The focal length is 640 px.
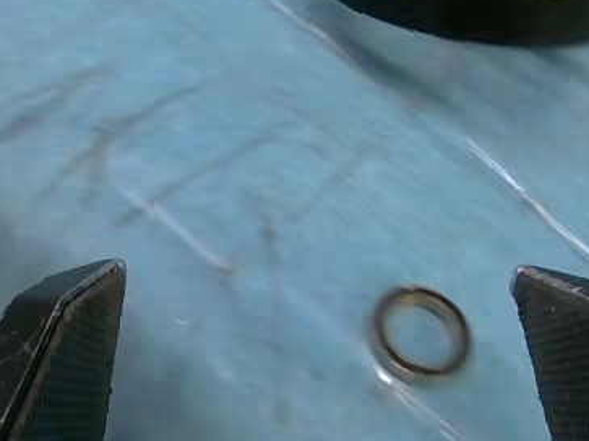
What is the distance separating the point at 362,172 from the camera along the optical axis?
0.495 ft

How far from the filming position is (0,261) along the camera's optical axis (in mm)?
121

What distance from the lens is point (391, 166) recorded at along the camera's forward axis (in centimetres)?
15.4

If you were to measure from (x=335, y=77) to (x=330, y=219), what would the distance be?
4.8 cm

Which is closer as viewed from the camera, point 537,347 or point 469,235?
point 537,347

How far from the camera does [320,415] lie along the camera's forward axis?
4.51 inches

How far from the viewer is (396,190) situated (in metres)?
0.15

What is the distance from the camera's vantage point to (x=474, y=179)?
0.511ft

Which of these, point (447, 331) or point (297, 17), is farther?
point (297, 17)

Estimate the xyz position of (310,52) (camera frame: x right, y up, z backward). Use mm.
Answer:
(4, 45, -174)

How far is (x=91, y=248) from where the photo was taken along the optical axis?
127 mm

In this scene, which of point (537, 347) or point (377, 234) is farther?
point (377, 234)

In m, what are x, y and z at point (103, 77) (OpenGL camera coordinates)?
(-0.047, 0.036, -0.156)

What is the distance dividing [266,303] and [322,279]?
0.042ft

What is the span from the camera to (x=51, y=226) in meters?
0.13

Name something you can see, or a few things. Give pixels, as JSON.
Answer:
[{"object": "small thin metal ring", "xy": [421, 329]}]

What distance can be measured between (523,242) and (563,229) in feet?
0.04

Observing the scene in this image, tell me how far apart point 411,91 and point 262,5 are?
0.164 feet
